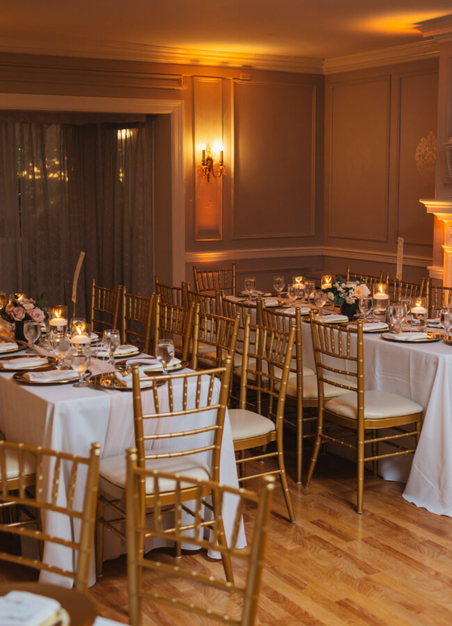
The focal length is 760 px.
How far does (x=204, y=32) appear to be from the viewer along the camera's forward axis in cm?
675

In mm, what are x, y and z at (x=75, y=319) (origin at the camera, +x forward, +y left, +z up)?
(4012, 795, -35)

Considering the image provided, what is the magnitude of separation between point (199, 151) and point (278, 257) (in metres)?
1.50

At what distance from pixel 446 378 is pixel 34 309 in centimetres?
221

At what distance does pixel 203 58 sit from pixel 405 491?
5231 mm

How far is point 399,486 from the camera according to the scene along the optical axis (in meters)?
4.25

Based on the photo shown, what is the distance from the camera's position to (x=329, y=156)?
8.58m

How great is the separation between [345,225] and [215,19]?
3.01m

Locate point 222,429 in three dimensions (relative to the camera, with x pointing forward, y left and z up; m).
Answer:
(3.04, 0.01, -0.47)

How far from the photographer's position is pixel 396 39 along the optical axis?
7070mm

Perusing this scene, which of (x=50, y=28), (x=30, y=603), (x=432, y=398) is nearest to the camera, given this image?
(x=30, y=603)

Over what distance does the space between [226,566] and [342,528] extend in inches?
32.9

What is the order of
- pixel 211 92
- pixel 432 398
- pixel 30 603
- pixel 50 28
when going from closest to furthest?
1. pixel 30 603
2. pixel 432 398
3. pixel 50 28
4. pixel 211 92

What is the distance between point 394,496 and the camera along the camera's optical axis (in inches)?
162

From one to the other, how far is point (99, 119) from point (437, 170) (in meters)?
3.45

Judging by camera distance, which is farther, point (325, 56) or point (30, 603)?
point (325, 56)

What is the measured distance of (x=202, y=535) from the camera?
3.56 meters

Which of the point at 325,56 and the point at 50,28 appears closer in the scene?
the point at 50,28

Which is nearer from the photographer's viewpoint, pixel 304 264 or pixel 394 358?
pixel 394 358

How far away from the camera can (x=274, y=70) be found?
8.16 metres

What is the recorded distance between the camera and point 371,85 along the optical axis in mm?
7840

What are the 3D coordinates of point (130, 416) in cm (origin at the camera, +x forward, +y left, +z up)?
(321, 40, -44)

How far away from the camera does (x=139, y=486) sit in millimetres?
1774
